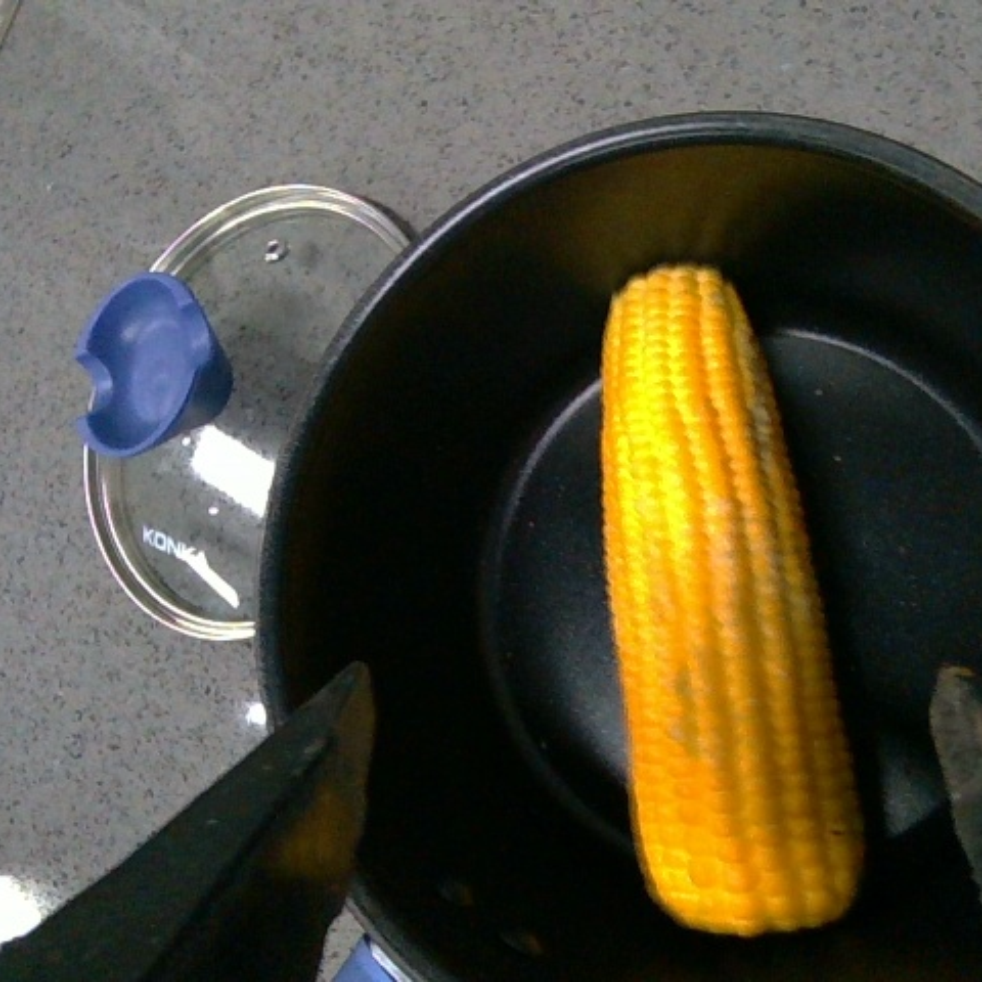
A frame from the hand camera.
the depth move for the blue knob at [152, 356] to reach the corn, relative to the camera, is closer
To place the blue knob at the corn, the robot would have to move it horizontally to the right in the image.
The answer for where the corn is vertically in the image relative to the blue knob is down.
